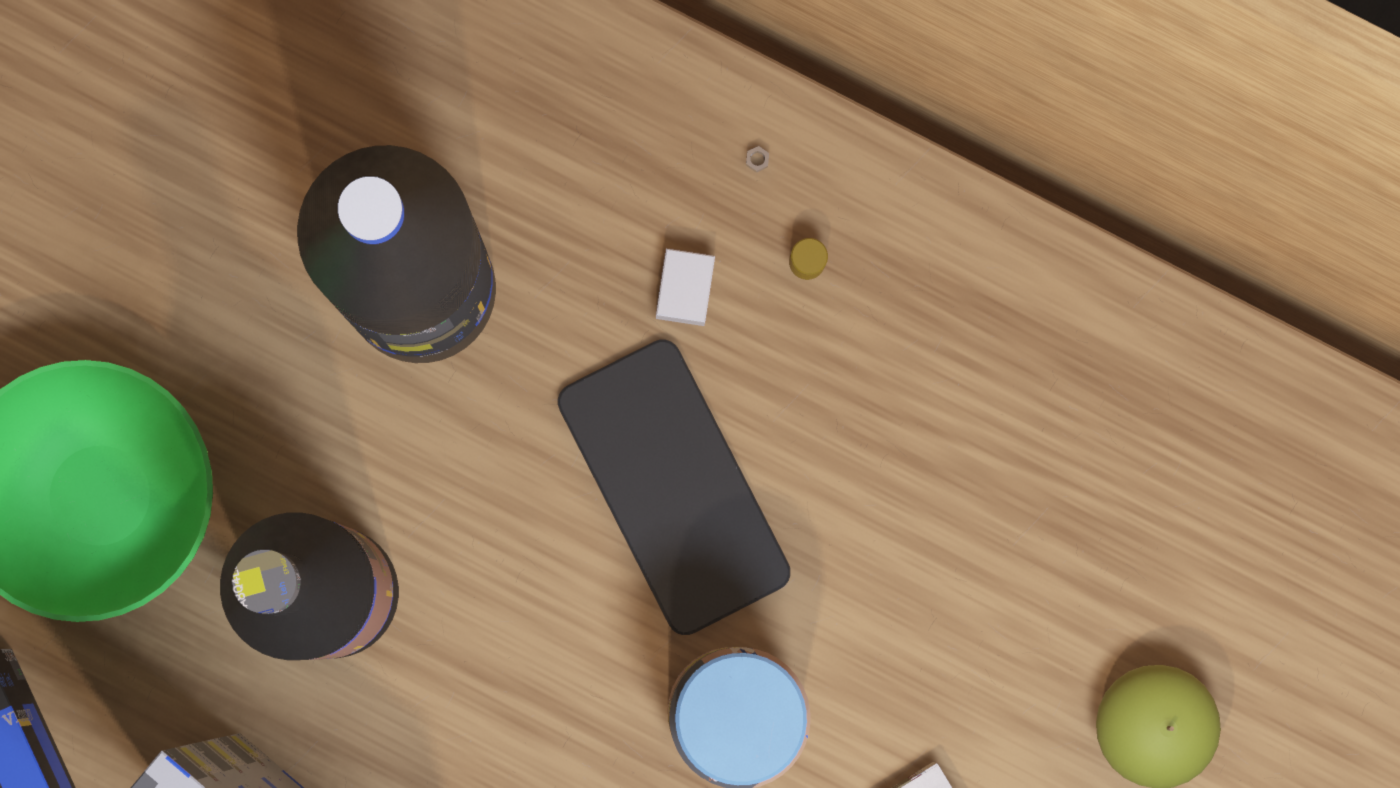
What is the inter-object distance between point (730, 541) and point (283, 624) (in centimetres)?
32.1

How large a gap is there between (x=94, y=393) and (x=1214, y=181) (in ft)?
2.103

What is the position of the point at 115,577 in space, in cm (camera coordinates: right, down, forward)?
(-33.5, 10.5, 164.1)

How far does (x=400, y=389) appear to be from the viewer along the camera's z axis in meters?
1.667

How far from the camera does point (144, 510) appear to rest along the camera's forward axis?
1.654 m

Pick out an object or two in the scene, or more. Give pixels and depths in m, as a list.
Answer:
- jar (738, 717): 1.505 m
- bottle (307, 588): 1.402 m

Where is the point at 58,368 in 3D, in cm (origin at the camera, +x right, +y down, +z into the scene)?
(-35.9, -1.4, 160.7)

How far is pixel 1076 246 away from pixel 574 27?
0.322 meters

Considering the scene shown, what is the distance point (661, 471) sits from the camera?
1658 mm

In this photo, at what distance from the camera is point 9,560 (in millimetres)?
1628

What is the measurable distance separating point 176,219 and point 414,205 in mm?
323

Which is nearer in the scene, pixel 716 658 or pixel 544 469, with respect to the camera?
pixel 716 658

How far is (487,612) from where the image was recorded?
1.657 metres

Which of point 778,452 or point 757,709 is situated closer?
point 757,709

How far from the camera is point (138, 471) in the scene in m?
1.656

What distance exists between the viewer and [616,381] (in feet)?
5.452

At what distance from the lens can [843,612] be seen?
166.1 cm
